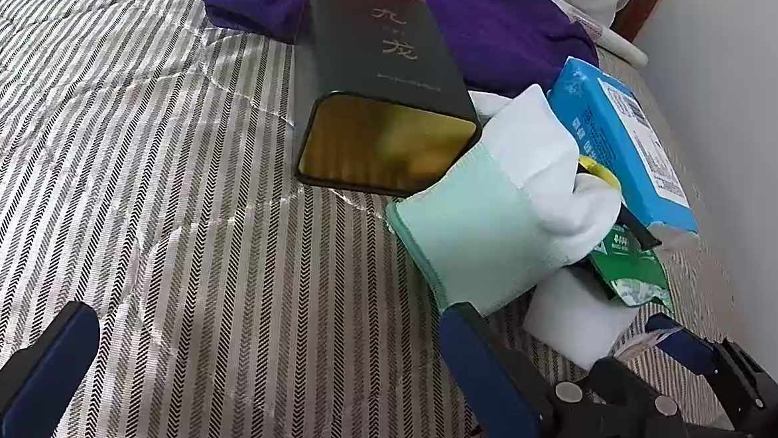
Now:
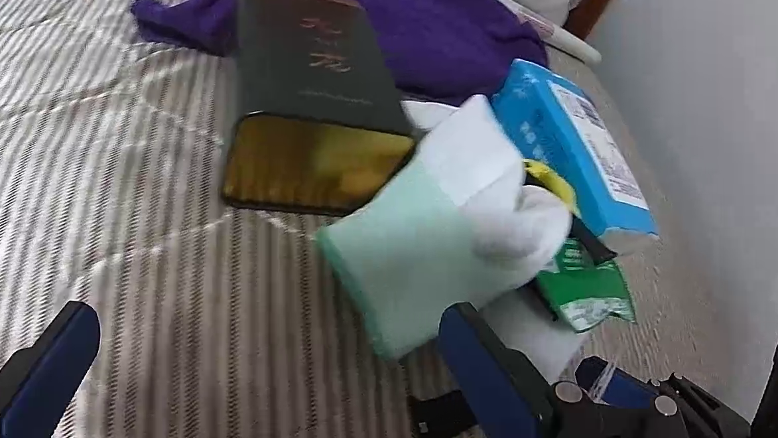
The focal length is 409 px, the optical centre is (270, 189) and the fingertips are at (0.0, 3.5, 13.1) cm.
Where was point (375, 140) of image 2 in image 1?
[443, 124]
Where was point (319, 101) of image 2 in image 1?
[393, 85]
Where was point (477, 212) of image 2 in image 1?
[536, 192]
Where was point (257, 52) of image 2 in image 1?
[332, 37]
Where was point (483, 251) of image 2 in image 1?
[542, 228]
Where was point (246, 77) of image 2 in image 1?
[321, 61]
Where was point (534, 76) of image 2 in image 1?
[585, 74]
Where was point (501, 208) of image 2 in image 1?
[558, 189]
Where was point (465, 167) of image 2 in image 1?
[525, 151]
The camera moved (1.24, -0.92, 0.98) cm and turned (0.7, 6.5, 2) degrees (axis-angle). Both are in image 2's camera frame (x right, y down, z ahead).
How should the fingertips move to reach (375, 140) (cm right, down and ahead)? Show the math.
Match in image 1: (443, 124)
Lens distortion: too large to triangulate
Depth ~ 16.5 cm
Right of the camera ~ 4.4 cm
Down from the camera ~ -2.0 cm
Offset = (right, down, depth) - fingertips = (4.4, -2.0, 16.5) - (0.0, 3.5, 13.1) = (4.4, -5.5, 3.4) cm
Is that point where the fingertips would close? no
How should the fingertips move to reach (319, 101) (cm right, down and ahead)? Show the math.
Match in image 1: (393, 85)
Lens distortion: too large to triangulate
Depth ~ 16.0 cm
Right of the camera = (x - centre x) * depth / focal length = (319 - 270) * 16.0 / 409 = 1.9 cm
Down from the camera = (y - centre y) * depth / focal length = (101 - 189) * 16.0 / 409 = -3.4 cm
Offset = (right, down, depth) - fingertips = (1.9, -3.4, 16.0) - (0.0, 3.5, 13.1) = (1.9, -6.9, 2.9) cm
Is that point where the fingertips would close? no
